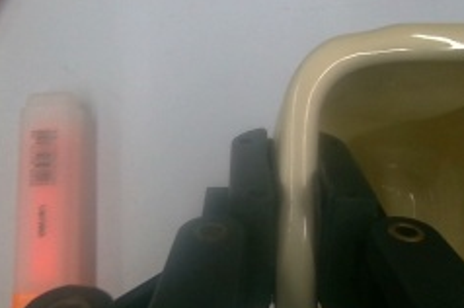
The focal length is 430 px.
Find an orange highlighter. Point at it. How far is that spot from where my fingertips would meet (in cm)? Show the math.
Where the fingertips would meet: at (284, 178), depth ≈ 11.2 cm
Orange highlighter: at (55, 234), depth ≈ 16.6 cm
Forward = object depth − fingertip depth = 16.6 − 11.2 = 5.4 cm
Right of the fingertips ≈ -8.5 cm
Down from the fingertips ≈ 2.5 cm
Straight-line distance = √(forward² + right² + down²) = √(5.4² + (-8.5)² + 2.5²) = 10.4 cm
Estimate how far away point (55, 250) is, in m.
0.165
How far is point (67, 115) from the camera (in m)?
0.175
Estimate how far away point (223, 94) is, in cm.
19.1
